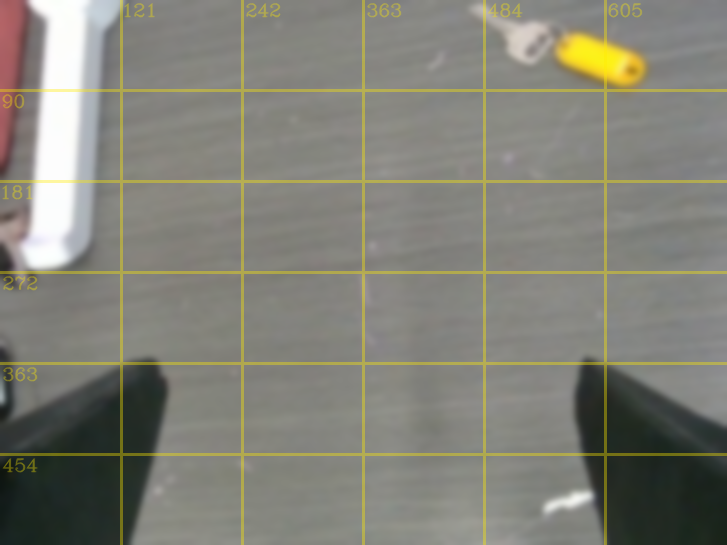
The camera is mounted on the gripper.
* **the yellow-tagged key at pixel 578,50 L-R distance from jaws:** right 111 mm
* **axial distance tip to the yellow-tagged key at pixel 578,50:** 264 mm
